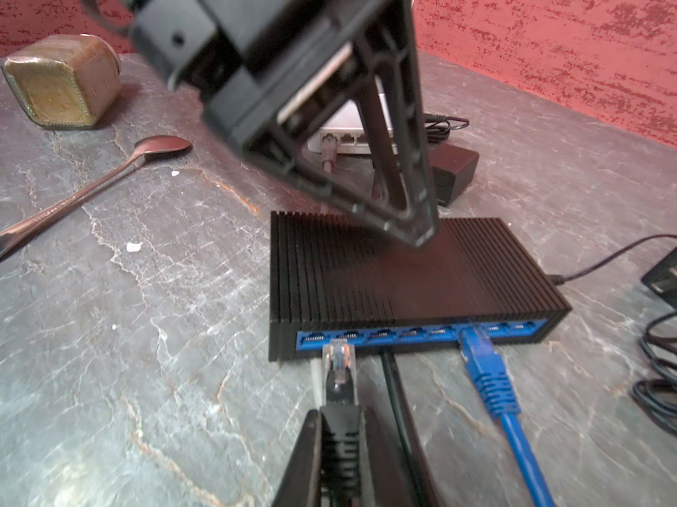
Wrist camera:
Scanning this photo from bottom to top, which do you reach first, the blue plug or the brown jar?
The blue plug.
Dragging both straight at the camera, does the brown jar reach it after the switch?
Yes.
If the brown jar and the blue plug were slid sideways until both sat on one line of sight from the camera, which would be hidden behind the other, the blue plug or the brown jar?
The brown jar.
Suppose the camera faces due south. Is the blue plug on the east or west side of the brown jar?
West.
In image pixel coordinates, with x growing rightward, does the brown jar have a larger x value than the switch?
No.
